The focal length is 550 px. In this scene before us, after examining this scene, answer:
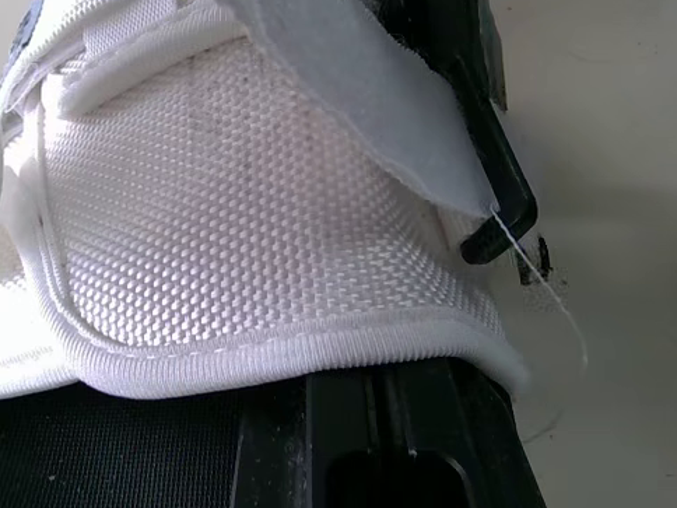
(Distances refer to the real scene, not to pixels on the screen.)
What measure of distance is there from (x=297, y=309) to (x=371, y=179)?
22 millimetres

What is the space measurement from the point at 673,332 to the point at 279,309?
94 millimetres

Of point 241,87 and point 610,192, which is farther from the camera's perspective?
point 610,192

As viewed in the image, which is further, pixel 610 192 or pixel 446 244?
pixel 610 192

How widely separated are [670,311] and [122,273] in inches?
4.21

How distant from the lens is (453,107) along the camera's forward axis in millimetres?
91

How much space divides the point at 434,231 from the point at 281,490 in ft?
0.135

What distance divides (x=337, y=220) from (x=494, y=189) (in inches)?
1.12

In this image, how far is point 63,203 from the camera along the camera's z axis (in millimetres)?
80

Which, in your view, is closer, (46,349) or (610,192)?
(46,349)

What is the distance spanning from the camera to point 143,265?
2.68 inches

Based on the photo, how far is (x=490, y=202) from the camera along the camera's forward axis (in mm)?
84

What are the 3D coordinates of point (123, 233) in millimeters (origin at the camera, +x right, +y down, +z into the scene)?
(-28, -3, 71)

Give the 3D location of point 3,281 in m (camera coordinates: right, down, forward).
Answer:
(-0.055, 0.005, 0.087)

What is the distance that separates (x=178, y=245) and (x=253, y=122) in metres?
0.021

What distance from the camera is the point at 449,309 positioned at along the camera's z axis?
67mm

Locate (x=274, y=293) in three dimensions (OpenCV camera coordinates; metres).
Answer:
(-0.007, 0.004, 0.064)

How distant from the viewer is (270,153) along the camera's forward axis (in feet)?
0.243

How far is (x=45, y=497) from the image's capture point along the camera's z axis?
0.081 meters

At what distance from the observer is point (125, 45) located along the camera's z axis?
8.5 centimetres

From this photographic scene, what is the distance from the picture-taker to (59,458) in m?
0.085
